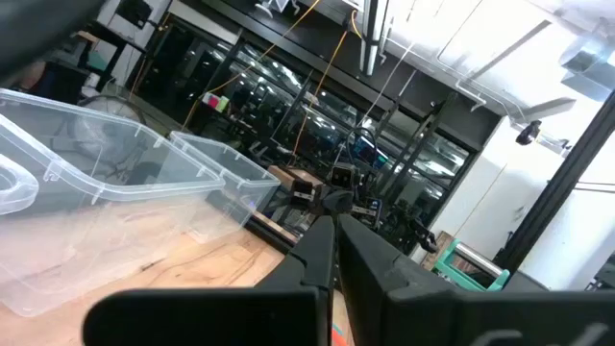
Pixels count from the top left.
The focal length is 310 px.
Only counting the approach direction, the handle is forward of the fingertip plane by 9.4 cm.
